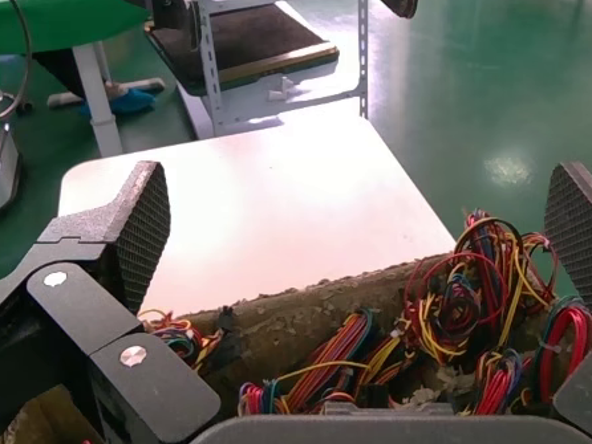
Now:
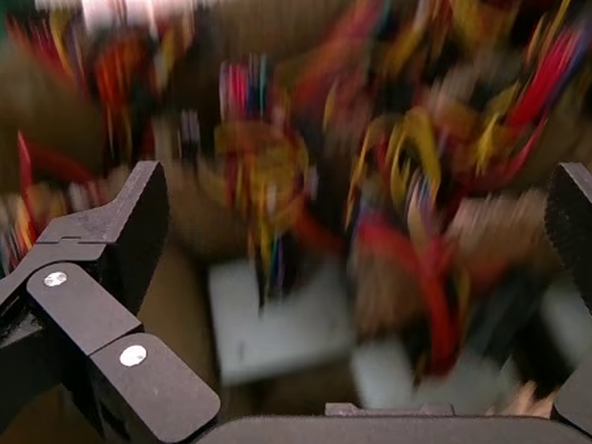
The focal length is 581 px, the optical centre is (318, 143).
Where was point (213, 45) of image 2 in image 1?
[232, 349]
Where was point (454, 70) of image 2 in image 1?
[422, 377]
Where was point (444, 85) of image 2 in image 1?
[414, 392]
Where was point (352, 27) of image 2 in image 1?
[342, 336]
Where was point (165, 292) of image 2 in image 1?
out of view
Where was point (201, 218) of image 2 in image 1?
out of view
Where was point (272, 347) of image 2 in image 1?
out of view
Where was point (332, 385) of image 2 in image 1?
out of view
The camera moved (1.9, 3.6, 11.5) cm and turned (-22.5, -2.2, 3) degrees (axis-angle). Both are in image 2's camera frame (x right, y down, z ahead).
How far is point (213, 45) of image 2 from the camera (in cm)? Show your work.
Match in image 1: (232, 349)
Lens distortion: small
Without the rotation = (232, 349) rotated by (22.5, 2.2, -3) degrees = (264, 116)
Parallax in y = 116 − 45 = 71 px
Pixels from centre = 116 − 143 = -27 px
Depth = (focal length × move down − pixels from centre × move ahead) ÷ parallax = (581 × 3.6 − (-27) × 11.5) ÷ 71 = (2091.6 − (-310.5)) ÷ 71 = 2402.1 ÷ 71 = 33.8 cm
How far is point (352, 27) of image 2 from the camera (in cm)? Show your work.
Match in image 1: (342, 336)
Lens distortion: small
Without the rotation = (342, 336) rotated by (22.5, 2.2, -3) degrees = (367, 99)
Parallax in y = 99 − 27 = 72 px
Pixels from centre = 99 − 143 = -44 px
Depth = (focal length × move down − pixels from centre × move ahead) ÷ parallax = (581 × 3.6 − (-44) × 11.5) ÷ 72 = (2091.6 − (-506)) ÷ 72 = 2597.6 ÷ 72 = 36.1 cm
